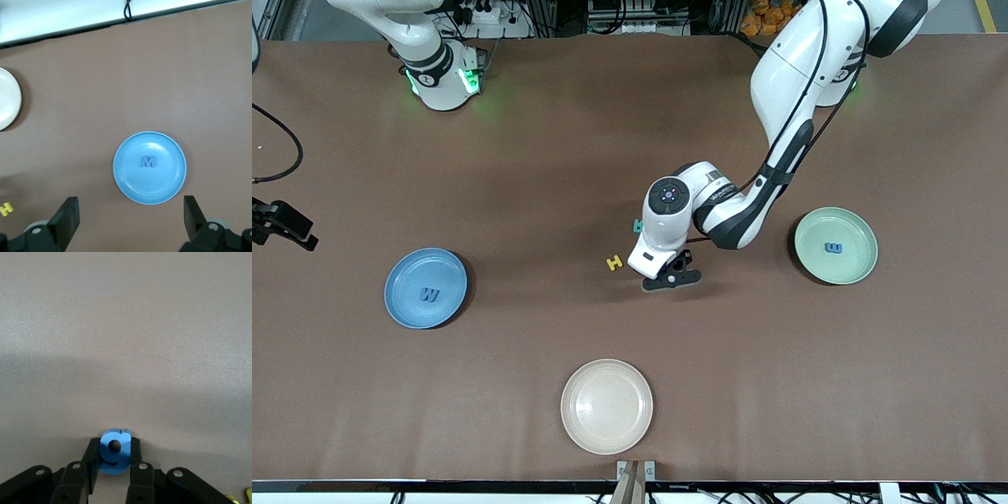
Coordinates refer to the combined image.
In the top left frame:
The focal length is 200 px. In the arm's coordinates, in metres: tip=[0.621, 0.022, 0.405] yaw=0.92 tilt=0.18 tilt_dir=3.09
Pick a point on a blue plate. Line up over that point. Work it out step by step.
Blue plate: at (134, 184)
Spot straight below the gripper: (154, 152)
Error right in the image ≈ -0.059 m
Error up in the image ≈ -0.088 m
Image right, in the arm's axes = (cos(yaw), sin(yaw)) = (cos(0.92), sin(0.92)) = (0.606, 0.796)
Image up, in the arm's axes = (-sin(yaw), cos(yaw)) = (-0.796, 0.606)
Move = error right × image right + error up × image up = -0.059 × (0.606, 0.796) + (-0.088) × (-0.796, 0.606) = (0.034, -0.100) m
Goal = tip + move = (0.621, 0.022) + (0.034, -0.100) = (0.655, -0.078) m
Length of the move = √(0.034² + (-0.100)²) = 0.106 m
Lined up before moving (within 0.02 m)? 0.106 ≥ 0.02, so no
